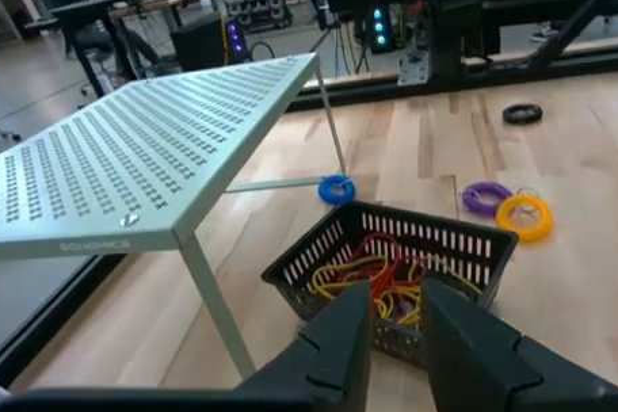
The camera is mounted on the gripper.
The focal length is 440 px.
1. If you faced the camera, which of your ears, right or left, would be nearer to the purple coil located at (483,189)?
left
2. Bucketing x into two bins where bin 0 is the left half, which does the part of the black basket located at (475,248) fall in, column 0 or column 1?
column 1
3. From the camera's view, which way, right or left, would the purple coil located at (483,189) need to slide to meet the gripper?
left
